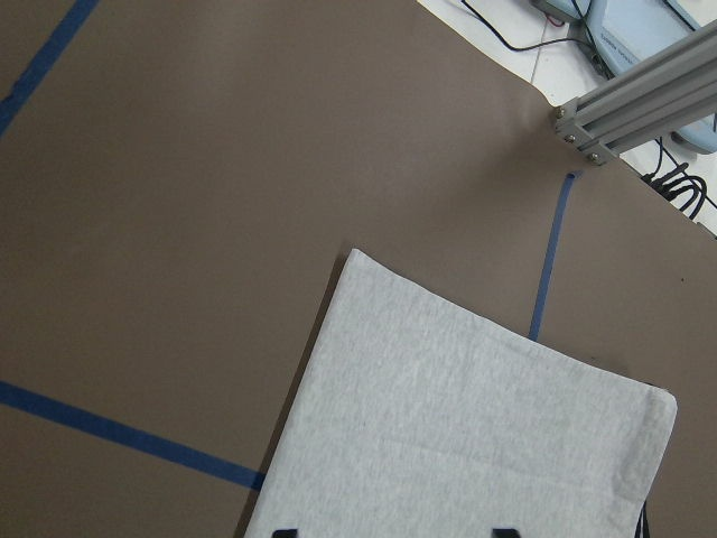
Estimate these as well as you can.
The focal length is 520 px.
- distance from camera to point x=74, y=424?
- Point x=74, y=424 sits 27.3 cm from the camera.
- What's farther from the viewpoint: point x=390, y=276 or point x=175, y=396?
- Of point x=390, y=276 and point x=175, y=396, the camera is farther from point x=390, y=276.
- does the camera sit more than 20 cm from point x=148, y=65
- yes
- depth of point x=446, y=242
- The estimated depth of point x=446, y=242 from the camera is 41.4 cm.
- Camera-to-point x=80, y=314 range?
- From where the picture was taken, point x=80, y=314 is about 28.4 cm away.
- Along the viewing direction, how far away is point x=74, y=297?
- The camera is separated from point x=74, y=297 by 28.4 cm.
